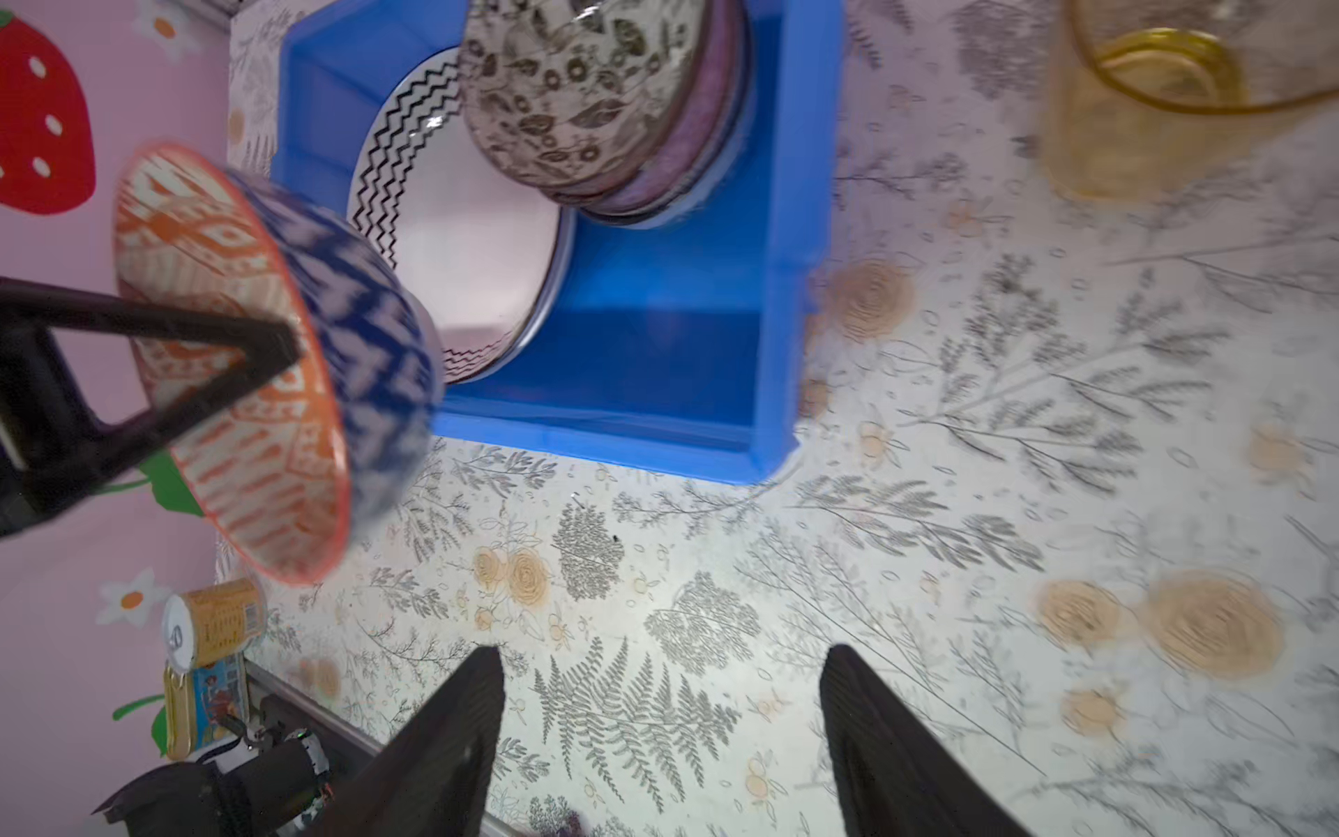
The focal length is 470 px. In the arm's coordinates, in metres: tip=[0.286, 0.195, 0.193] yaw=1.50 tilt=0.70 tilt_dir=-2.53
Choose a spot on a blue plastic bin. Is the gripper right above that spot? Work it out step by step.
Blue plastic bin: at (653, 379)
Going straight down, the gripper lands at: (813, 524)
Error right in the picture ≈ -0.093 m
Error up in the picture ≈ 0.079 m
Picture right, in the arm's axes = (cos(yaw), sin(yaw)) = (cos(1.50), sin(1.50)) = (0.071, 0.997)
Picture up, in the arm's axes = (-sin(yaw), cos(yaw)) = (-0.997, 0.071)
Move = error right × picture right + error up × picture up = -0.093 × (0.071, 0.997) + 0.079 × (-0.997, 0.071) = (-0.085, -0.087) m
Target = tip + move = (0.286, 0.195) + (-0.085, -0.087) = (0.201, 0.108) m
Distance to move = √((-0.085)² + (-0.087)²) = 0.122 m
Lined up (within 0.02 m)? 0.122 ≥ 0.02, so no
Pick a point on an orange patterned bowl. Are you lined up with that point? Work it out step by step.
Orange patterned bowl: at (304, 460)
Going straight down, the gripper lands at: (813, 524)
Error right in the picture ≈ -0.167 m
Error up in the picture ≈ 0.037 m
Picture right, in the arm's axes = (cos(yaw), sin(yaw)) = (cos(1.50), sin(1.50)) = (0.071, 0.997)
Picture up, in the arm's axes = (-sin(yaw), cos(yaw)) = (-0.997, 0.071)
Move = error right × picture right + error up × picture up = -0.167 × (0.071, 0.997) + 0.037 × (-0.997, 0.071) = (-0.049, -0.164) m
Target = tip + move = (0.286, 0.195) + (-0.049, -0.164) = (0.237, 0.031) m
Distance to move = √((-0.049)² + (-0.164)²) = 0.171 m
Lined up (within 0.02 m)? 0.171 ≥ 0.02, so no
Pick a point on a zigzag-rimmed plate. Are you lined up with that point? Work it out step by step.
Zigzag-rimmed plate: at (471, 236)
Going straight down, the gripper lands at: (813, 524)
Error right in the picture ≈ -0.233 m
Error up in the picture ≈ 0.183 m
Picture right, in the arm's axes = (cos(yaw), sin(yaw)) = (cos(1.50), sin(1.50)) = (0.071, 0.997)
Picture up, in the arm's axes = (-sin(yaw), cos(yaw)) = (-0.997, 0.071)
Move = error right × picture right + error up × picture up = -0.233 × (0.071, 0.997) + 0.183 × (-0.997, 0.071) = (-0.199, -0.219) m
Target = tip + move = (0.286, 0.195) + (-0.199, -0.219) = (0.087, -0.024) m
Distance to move = √((-0.199)² + (-0.219)²) = 0.296 m
Lined up (within 0.02 m)? 0.296 ≥ 0.02, so no
